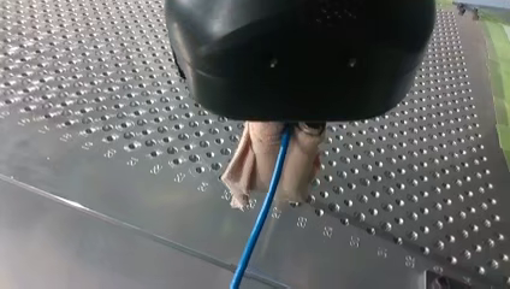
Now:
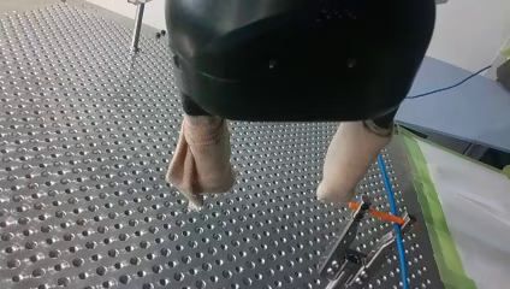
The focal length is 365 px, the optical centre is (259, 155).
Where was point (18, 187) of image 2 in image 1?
[56, 53]
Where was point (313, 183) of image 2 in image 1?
hidden
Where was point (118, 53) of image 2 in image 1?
out of view
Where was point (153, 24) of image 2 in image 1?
out of view
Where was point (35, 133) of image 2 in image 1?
[76, 16]
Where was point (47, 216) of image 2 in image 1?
[78, 73]
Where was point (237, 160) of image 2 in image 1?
hidden
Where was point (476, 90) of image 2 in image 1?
out of view
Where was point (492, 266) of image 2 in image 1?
out of view
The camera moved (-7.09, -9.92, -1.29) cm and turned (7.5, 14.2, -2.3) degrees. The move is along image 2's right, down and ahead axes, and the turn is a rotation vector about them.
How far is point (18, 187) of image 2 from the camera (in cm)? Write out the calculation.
Same point in image 1: (56, 53)
Lens distortion: small
Without the rotation = (56, 53) rotated by (-7.5, -14.2, 2.3) degrees = (-70, 77)
Shift in y = 77 − 187 = -110 px
Pixels from centre = 77 − 155 = -78 px
Depth = (focal length × move down − pixels from centre × move ahead) ÷ shift = (365 × (-9.92) − (-78) × (-1.29)) ÷ (-110) = (-3620.8 − 100.62) ÷ (-110) = -3721.42 ÷ (-110) = 33.8 cm
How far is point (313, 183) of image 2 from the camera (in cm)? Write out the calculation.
Same point in image 1: hidden, so can't triangulate
Depth ≈ 52.4 cm
